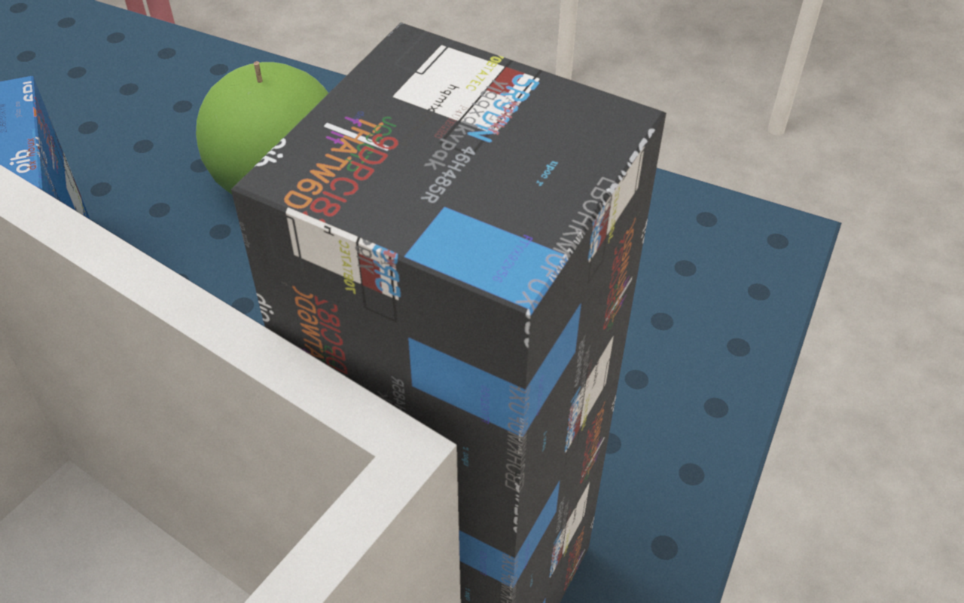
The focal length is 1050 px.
As the crow flies, the box at (468,277) to the surface at (37,448) is 26.8 cm.
As the crow flies, the surface at (69,390) to the surface at (96,219) is 18.5 cm.
As the crow flies, the surface at (859,264) to the surface at (868,592) is 54.0 cm.
As the crow flies, the surface at (627,371) to the surface at (245,494) is 20.1 cm.
The camera's distance to the box at (468,277) comes out to 20.5 cm.
